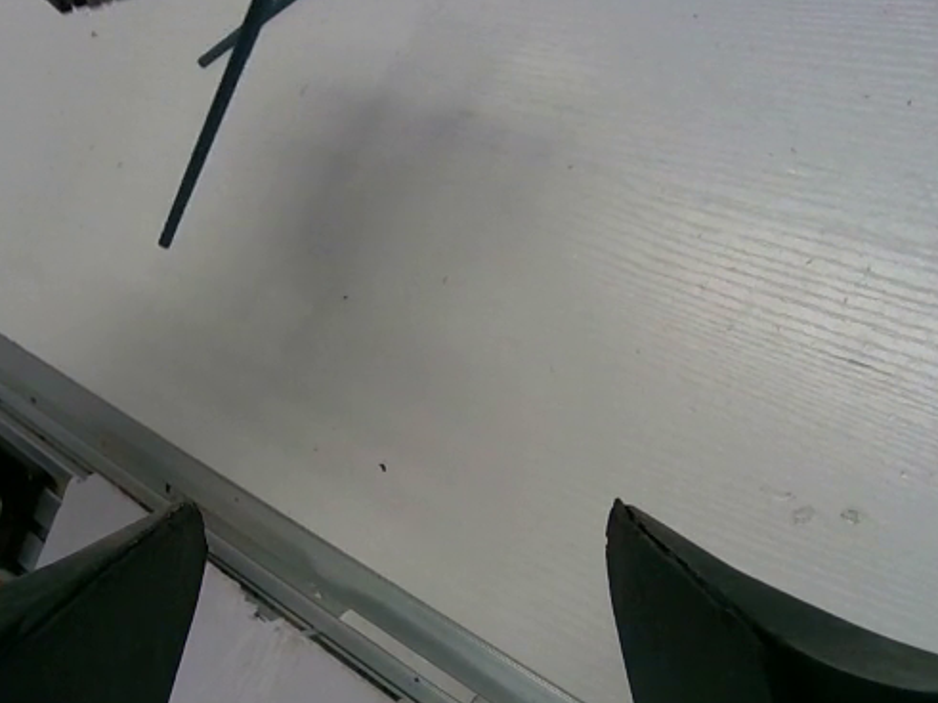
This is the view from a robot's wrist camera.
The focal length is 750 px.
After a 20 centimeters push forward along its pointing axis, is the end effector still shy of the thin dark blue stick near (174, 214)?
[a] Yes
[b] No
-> a
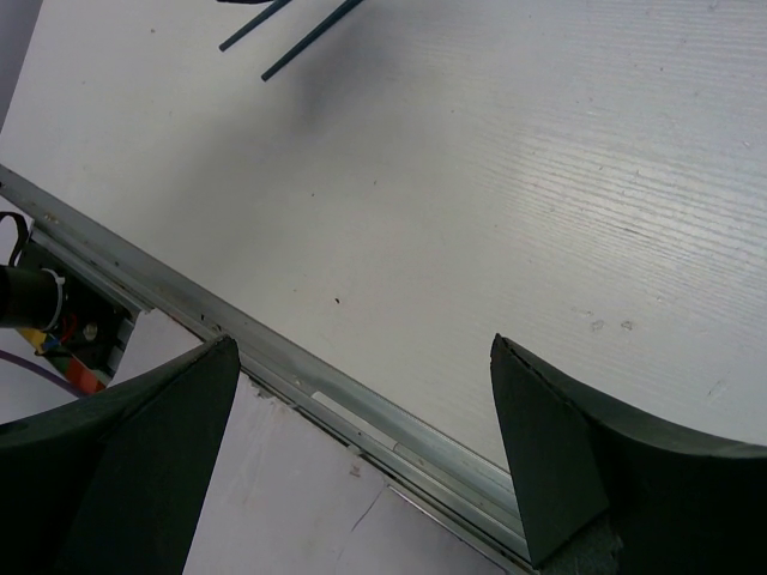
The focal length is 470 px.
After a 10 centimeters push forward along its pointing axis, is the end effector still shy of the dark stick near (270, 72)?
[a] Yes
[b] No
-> a
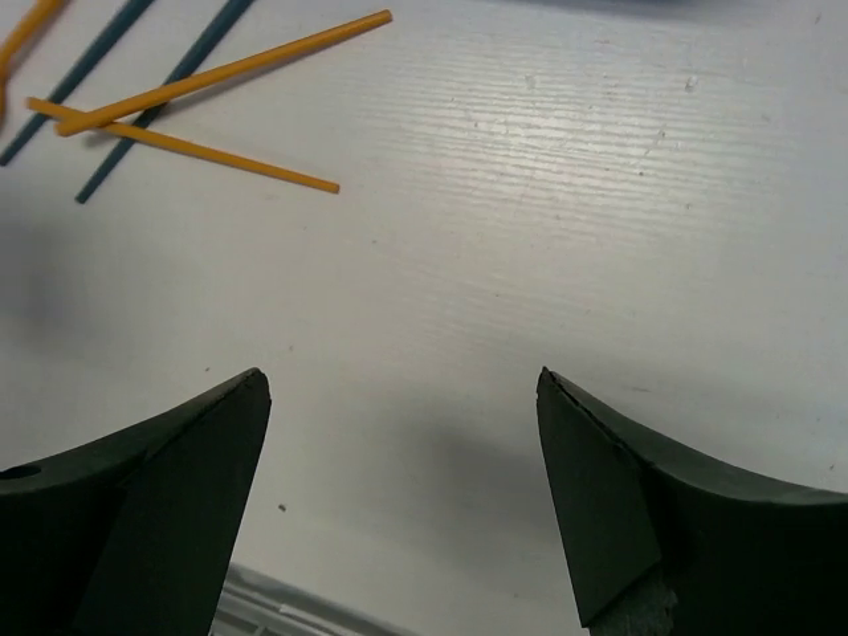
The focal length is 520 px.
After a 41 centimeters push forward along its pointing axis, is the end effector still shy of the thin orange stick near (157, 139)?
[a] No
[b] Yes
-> a
